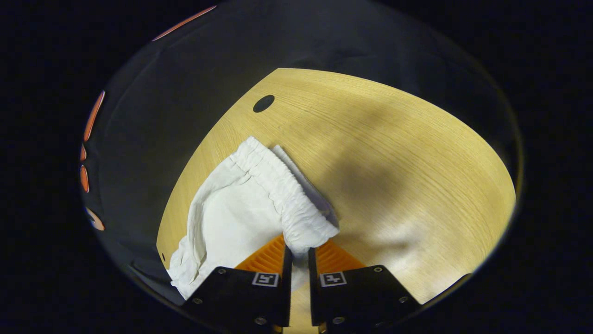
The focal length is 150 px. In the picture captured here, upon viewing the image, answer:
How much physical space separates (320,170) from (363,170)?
4.9 centimetres

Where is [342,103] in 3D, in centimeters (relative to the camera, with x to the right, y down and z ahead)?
(6.8, -11.6, 19.7)

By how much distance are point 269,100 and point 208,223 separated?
11.65 inches

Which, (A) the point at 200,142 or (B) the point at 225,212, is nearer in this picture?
(B) the point at 225,212

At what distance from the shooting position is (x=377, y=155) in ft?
0.48

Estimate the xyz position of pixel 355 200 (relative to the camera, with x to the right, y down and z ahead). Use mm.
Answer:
(58, 35, 140)

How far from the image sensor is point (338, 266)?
7.8 centimetres

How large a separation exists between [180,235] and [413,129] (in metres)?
0.53

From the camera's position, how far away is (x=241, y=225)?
0.17 metres

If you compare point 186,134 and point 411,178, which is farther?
point 186,134

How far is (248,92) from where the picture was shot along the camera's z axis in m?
0.36

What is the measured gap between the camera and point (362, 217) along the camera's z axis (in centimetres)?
13.0

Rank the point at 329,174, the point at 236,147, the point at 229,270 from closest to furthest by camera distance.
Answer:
the point at 229,270 → the point at 329,174 → the point at 236,147

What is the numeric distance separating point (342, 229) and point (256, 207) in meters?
0.10

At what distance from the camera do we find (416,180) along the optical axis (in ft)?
0.38

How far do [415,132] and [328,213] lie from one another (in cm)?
15.0

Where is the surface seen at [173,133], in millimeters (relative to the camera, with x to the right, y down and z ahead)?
(-333, -112, 284)

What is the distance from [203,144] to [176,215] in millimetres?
250

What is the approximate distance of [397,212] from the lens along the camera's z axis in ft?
0.38

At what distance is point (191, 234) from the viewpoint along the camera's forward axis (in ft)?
0.59

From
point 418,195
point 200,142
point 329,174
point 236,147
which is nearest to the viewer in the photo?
point 418,195

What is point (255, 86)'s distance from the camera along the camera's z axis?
36.7 centimetres

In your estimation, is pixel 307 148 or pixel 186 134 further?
pixel 186 134
